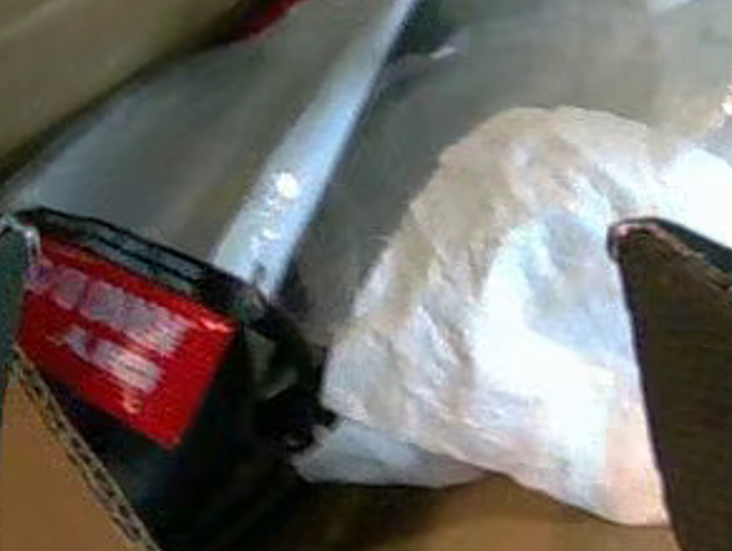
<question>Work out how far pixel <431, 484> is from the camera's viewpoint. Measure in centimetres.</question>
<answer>around 28.3 centimetres</answer>
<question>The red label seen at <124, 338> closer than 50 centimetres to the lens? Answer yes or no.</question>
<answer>yes</answer>
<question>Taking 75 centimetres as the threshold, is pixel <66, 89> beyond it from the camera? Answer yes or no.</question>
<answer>no</answer>
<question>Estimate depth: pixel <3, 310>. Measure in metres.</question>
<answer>around 0.097 metres</answer>
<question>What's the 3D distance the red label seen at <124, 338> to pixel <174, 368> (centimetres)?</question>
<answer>around 1.6 centimetres</answer>
